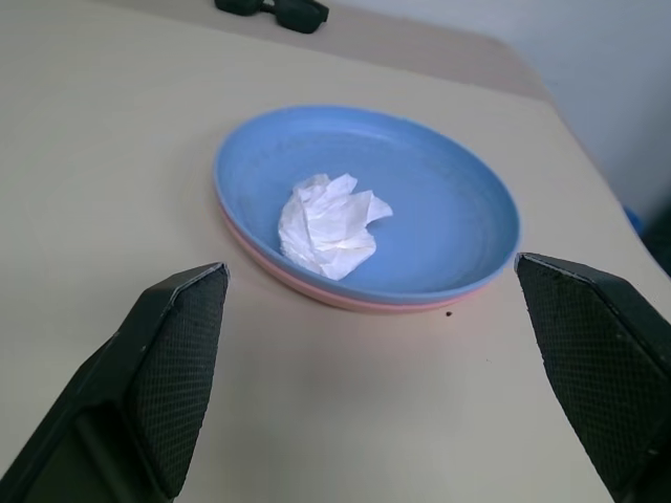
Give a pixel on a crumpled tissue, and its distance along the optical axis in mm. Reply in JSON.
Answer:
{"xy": [330, 223], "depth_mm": 243}

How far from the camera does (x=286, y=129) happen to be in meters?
0.312

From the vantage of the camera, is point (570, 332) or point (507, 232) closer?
point (570, 332)

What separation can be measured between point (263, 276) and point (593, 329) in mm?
187

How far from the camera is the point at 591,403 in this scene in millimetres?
73

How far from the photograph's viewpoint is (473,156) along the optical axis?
12.52 inches

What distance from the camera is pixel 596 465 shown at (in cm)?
7.2

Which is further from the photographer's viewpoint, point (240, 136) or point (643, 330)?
point (240, 136)

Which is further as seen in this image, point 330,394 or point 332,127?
point 332,127

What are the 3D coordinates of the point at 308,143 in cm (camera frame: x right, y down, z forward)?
(-1.7, -8.3, 32.1)

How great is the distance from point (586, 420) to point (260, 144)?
26.0 cm

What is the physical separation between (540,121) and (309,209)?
1.264 ft

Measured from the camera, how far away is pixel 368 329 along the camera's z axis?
229 mm

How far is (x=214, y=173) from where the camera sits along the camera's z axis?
235 mm

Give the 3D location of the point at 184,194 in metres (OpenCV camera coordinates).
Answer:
(-0.099, -0.038, 0.280)

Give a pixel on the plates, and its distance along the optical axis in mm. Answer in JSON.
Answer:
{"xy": [440, 220], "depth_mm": 294}

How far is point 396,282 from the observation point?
9.56 inches

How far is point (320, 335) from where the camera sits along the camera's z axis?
220 mm
